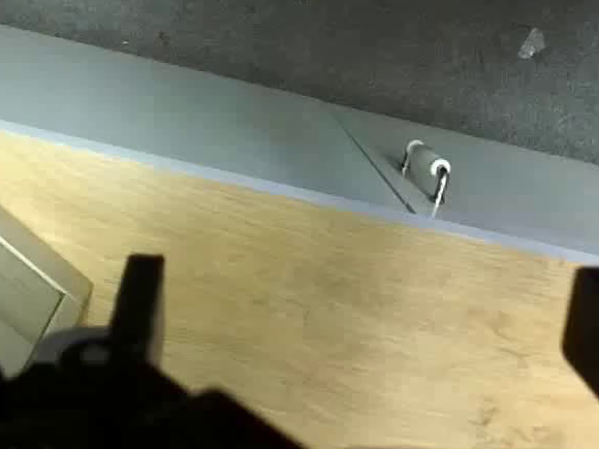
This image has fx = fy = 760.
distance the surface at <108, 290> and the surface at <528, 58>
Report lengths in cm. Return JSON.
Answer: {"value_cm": 109.2}
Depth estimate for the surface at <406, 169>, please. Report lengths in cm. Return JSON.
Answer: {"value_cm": 83.0}
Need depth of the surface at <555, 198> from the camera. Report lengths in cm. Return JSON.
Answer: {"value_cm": 87.9}
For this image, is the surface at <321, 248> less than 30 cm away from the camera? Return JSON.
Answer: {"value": false}
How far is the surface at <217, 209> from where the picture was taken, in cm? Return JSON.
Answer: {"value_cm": 50.7}
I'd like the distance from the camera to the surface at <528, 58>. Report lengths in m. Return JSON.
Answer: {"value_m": 1.413}
